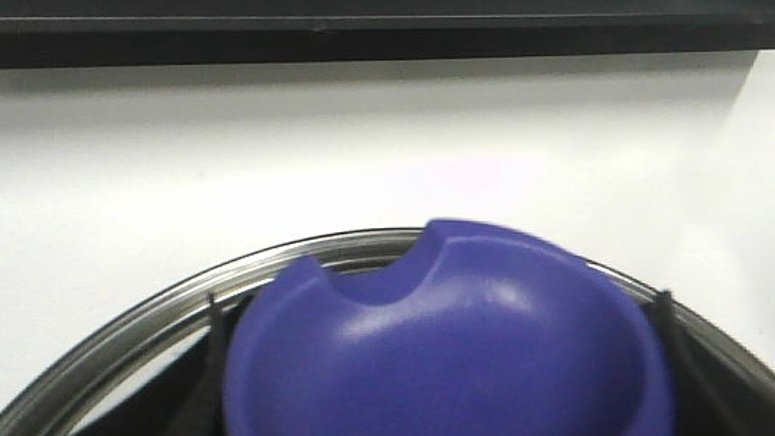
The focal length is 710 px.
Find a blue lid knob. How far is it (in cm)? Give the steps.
Location: (476, 378)
Endpoints: (227, 371), (667, 371)
Span in pixels = 667 - 227 = 440 px
Physical span ≈ 5.5 cm
Distance from the camera = focal length * physical span / span in pixels = 710 * 5.5 / 440 = 8.9 cm
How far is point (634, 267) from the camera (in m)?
0.506
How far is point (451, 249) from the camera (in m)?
0.103
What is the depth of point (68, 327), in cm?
39.9
